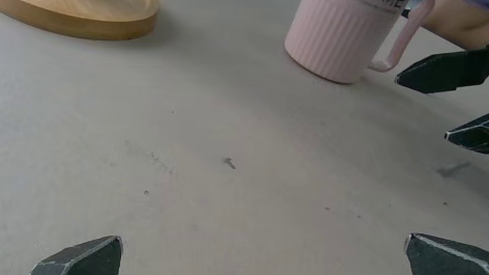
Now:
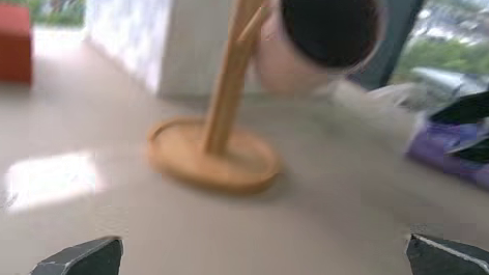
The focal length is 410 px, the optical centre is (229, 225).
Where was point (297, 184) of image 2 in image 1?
[182, 28]
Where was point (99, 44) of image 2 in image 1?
out of view
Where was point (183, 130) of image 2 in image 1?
out of view
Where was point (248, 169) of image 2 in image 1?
[117, 6]
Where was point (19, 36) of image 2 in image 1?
out of view
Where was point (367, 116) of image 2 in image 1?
out of view
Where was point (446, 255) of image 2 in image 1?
on the gripper
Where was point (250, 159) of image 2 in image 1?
out of view
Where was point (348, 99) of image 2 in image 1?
out of view
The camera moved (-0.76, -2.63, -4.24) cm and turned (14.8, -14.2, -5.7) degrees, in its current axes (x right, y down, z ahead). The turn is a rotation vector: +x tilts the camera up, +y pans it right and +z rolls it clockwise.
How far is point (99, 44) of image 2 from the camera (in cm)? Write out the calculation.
Same point in image 1: out of view, so can't triangulate
Estimated depth: about 55.8 cm
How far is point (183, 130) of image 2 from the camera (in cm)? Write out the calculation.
Same point in image 1: out of view, so can't triangulate
Estimated depth: about 37.7 cm
